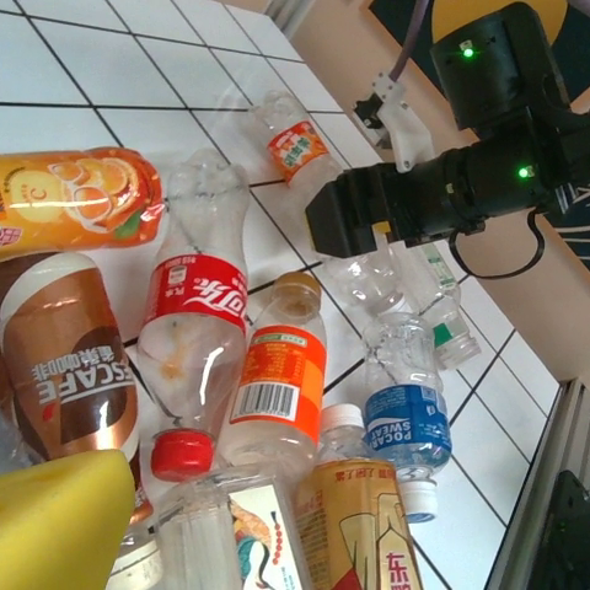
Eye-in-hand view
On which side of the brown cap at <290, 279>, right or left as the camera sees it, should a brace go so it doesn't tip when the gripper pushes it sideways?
left
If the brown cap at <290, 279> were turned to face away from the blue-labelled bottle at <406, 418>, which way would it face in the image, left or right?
left
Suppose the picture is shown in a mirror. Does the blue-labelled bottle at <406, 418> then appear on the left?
yes
